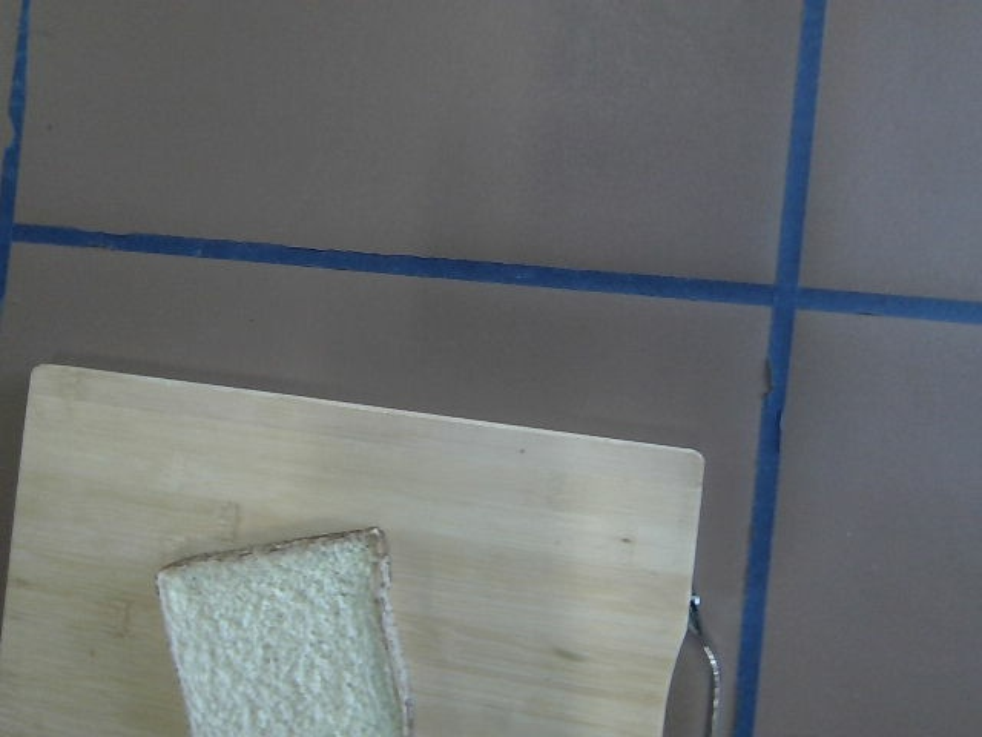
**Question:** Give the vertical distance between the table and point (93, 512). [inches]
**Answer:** 0.6 in

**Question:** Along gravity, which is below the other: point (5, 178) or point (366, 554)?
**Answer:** point (5, 178)

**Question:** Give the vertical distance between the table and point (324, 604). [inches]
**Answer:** 1.0 in

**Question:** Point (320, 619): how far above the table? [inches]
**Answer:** 1.0 in

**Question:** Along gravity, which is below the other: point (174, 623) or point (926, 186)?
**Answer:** point (926, 186)

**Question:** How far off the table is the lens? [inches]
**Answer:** 13.5 in

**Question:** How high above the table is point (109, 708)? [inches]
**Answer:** 0.6 in

